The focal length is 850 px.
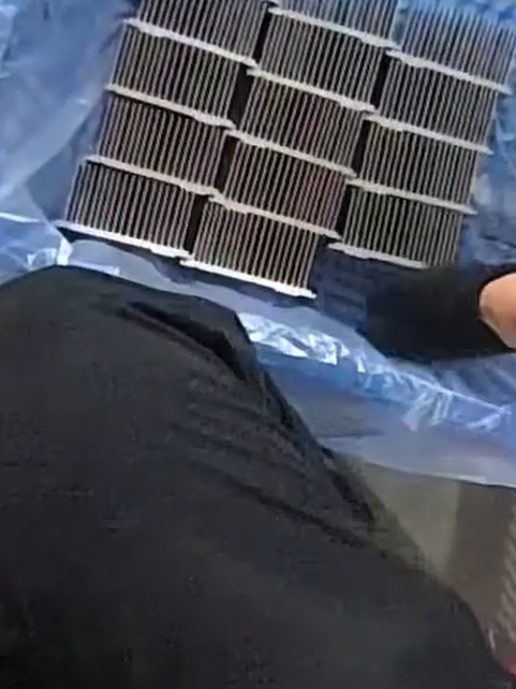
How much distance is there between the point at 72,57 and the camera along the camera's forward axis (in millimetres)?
599

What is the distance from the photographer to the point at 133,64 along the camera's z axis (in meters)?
0.671

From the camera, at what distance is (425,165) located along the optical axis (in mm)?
687

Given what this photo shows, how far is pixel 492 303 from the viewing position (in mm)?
506

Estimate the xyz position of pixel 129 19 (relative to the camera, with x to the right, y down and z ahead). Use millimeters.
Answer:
(-98, -251, 667)

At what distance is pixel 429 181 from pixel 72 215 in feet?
0.938

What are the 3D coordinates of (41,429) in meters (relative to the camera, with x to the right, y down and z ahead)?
(-0.082, 0.032, 0.331)

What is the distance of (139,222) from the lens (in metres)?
0.678

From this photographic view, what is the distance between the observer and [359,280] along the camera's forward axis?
2.266 ft

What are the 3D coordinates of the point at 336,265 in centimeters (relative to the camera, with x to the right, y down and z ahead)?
(6.5, -6.5, 69.0)

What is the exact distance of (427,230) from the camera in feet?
2.262

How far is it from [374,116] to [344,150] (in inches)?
1.50

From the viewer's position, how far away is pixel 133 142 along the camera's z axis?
0.677m

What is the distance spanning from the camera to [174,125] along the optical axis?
2.238ft
